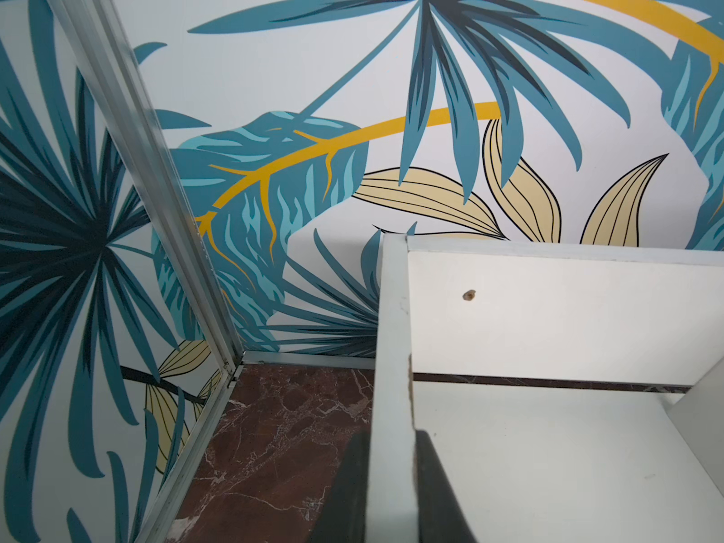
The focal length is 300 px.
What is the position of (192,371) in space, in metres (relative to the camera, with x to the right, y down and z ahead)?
(-0.258, 0.145, 0.496)

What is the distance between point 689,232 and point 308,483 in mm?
574

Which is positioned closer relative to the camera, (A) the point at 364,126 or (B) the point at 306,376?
(A) the point at 364,126

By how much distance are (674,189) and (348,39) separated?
40.2 cm

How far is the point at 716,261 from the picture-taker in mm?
123

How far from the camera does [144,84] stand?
33.5 centimetres

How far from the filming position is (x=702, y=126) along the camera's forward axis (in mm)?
291

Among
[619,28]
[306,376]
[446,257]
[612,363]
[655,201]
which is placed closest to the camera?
[446,257]

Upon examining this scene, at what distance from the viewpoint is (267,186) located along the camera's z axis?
1.267ft

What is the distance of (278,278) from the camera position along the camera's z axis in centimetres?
46.9

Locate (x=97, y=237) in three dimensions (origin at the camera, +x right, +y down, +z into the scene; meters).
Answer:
(-0.264, -0.032, 0.331)

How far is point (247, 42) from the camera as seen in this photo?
0.991 feet

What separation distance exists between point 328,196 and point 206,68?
0.17 metres

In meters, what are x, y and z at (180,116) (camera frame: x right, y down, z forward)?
(-0.196, -0.158, 0.350)

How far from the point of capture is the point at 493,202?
36.3cm

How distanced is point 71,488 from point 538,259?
45.2 centimetres

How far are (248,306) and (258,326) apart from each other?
1.72 inches

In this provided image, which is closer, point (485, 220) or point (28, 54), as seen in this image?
point (28, 54)

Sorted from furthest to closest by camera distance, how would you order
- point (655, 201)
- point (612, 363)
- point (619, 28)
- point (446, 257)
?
point (655, 201)
point (619, 28)
point (612, 363)
point (446, 257)

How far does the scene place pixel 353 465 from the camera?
73 millimetres

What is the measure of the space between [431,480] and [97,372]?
40.1cm

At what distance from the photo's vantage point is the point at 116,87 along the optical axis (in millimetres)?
309

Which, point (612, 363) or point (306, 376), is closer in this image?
point (612, 363)
